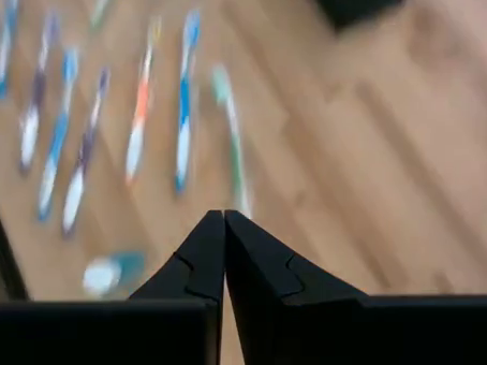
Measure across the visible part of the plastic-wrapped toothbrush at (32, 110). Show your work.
Physical span ≈ 18.4 cm
Endpoints: (21, 169), (51, 13)
Span in the image = √((51 − 21)² + (169 − 13)²) = 159 px
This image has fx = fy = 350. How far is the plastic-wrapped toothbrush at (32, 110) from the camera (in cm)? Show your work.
Distance from the camera = focal length × physical span ÷ span in the image = 350 × 18.4 ÷ 159 = 40.5 cm
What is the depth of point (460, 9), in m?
0.346
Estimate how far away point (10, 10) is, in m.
0.412
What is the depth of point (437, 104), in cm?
33.7
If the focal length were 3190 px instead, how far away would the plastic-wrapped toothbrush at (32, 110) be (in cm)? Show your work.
Distance from the camera = focal length × physical span ÷ span in the image = 3190 × 18.4 ÷ 159 = 369.2 cm
